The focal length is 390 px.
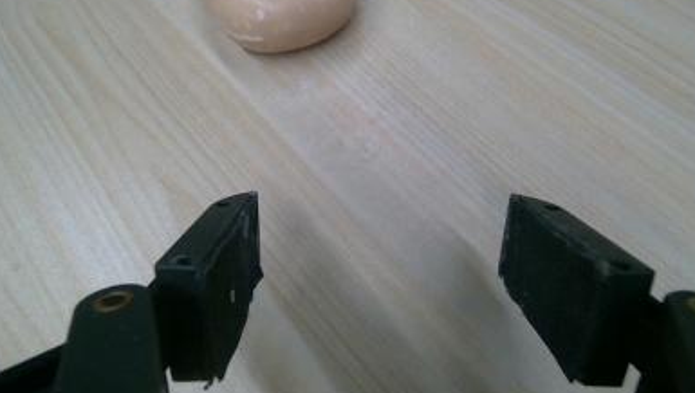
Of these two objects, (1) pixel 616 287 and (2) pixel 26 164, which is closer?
(1) pixel 616 287

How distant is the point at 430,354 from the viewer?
114mm

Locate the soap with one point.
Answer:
(278,6)

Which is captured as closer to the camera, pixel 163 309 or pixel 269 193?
pixel 163 309

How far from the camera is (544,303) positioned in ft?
0.270

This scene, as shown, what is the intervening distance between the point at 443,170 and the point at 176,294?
93 millimetres

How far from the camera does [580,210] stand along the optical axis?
127 millimetres

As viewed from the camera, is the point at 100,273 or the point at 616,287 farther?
the point at 100,273

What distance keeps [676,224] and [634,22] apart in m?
0.077

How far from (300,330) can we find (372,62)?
97 millimetres

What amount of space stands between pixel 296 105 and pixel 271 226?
1.77 inches

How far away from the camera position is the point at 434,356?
11.4 centimetres

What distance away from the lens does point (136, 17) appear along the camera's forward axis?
6.11 inches

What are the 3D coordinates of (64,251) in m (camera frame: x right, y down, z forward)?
(-0.094, 0.018, 0.128)

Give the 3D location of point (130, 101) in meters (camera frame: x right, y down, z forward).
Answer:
(-0.081, -0.035, 0.143)

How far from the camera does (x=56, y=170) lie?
136 mm

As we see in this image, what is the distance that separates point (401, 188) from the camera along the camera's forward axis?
0.426 ft

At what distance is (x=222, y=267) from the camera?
73mm
